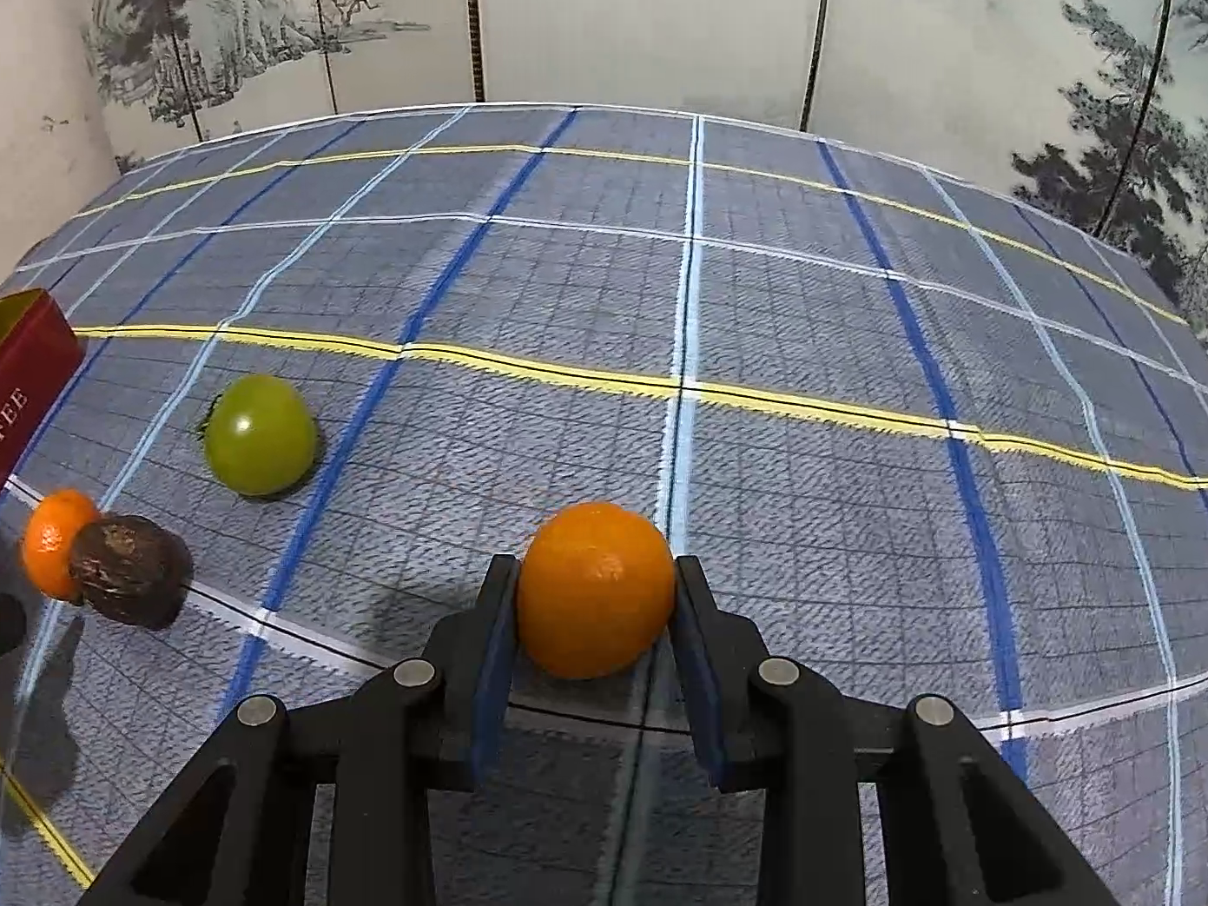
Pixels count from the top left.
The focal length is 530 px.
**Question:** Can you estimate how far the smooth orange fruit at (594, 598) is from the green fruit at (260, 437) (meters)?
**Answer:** 0.105

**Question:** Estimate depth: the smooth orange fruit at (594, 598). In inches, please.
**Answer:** 3.9

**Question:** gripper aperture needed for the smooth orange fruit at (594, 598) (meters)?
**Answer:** 0.032

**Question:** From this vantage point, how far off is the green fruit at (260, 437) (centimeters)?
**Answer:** 13.2

